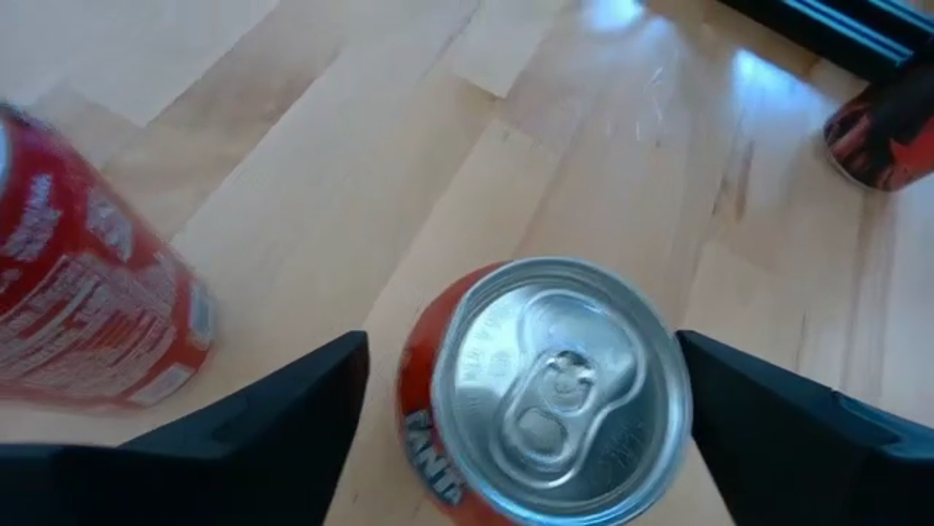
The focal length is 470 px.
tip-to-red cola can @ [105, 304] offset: Left by 4 inches, up by 0 inches, forward by 0 inches
